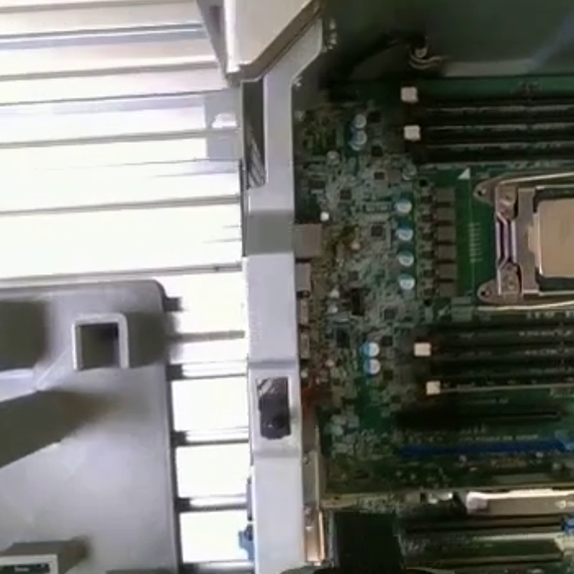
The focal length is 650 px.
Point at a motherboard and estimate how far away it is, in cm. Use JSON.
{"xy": [560, 273], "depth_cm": 35.2}
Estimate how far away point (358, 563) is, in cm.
11.7
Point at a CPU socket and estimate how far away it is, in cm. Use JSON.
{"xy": [569, 228], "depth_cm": 35.1}
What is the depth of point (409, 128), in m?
0.339
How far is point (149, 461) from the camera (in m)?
0.375
